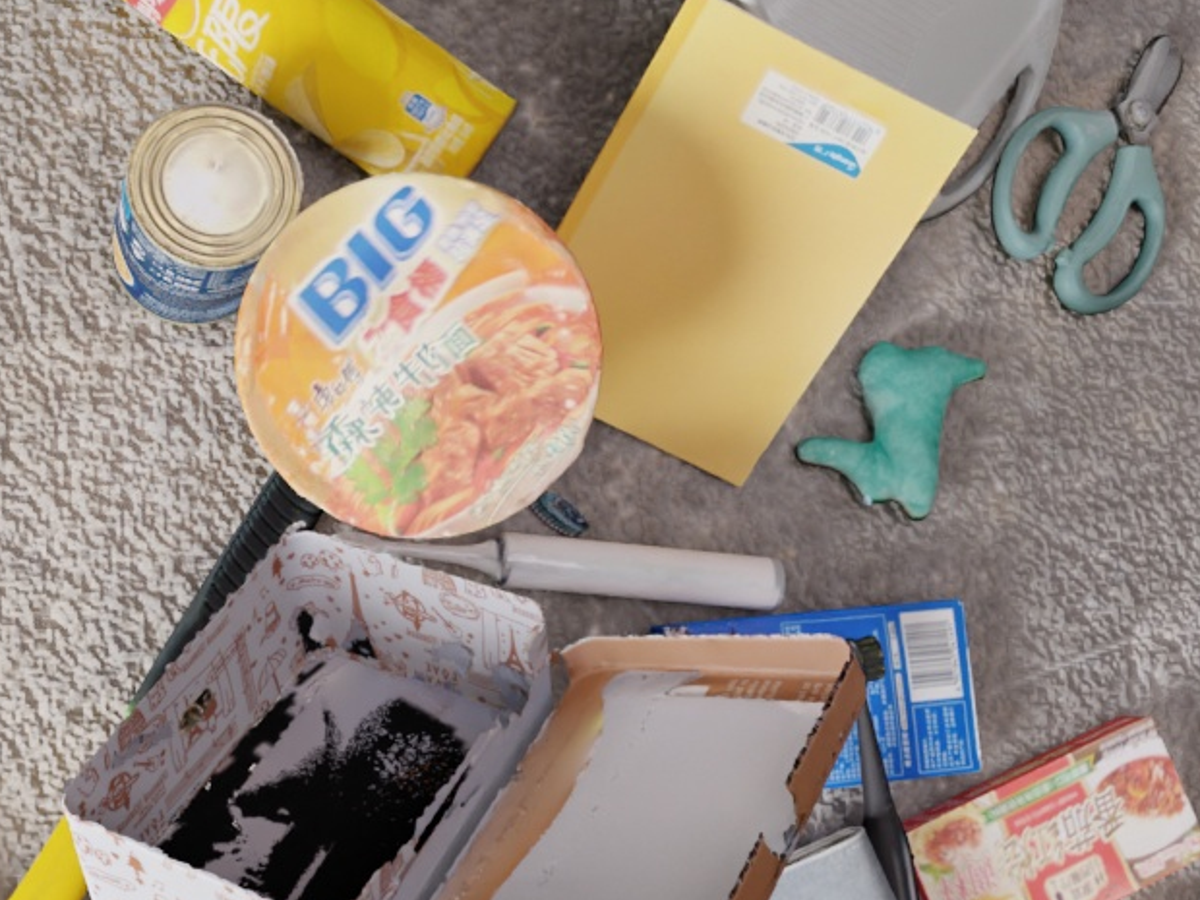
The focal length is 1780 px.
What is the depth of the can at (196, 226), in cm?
78.4
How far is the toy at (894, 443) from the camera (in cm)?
88.9
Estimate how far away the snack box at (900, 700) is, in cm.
85.7
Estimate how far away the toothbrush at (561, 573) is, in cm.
83.9
